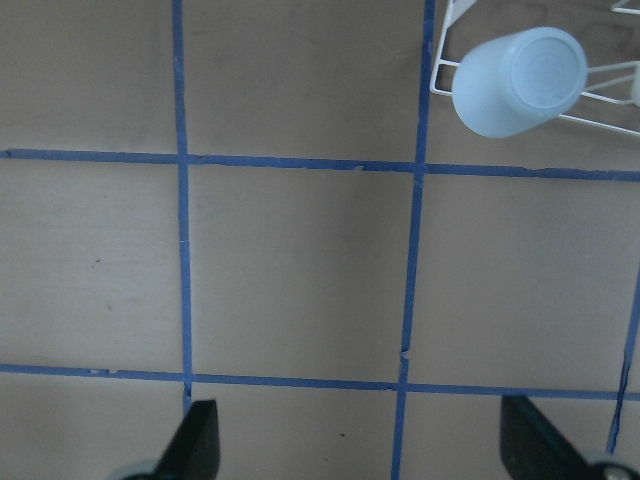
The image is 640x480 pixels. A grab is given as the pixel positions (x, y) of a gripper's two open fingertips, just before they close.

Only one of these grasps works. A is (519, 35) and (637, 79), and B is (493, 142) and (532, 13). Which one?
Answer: B

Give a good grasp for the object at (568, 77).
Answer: [[502, 21], [528, 142]]

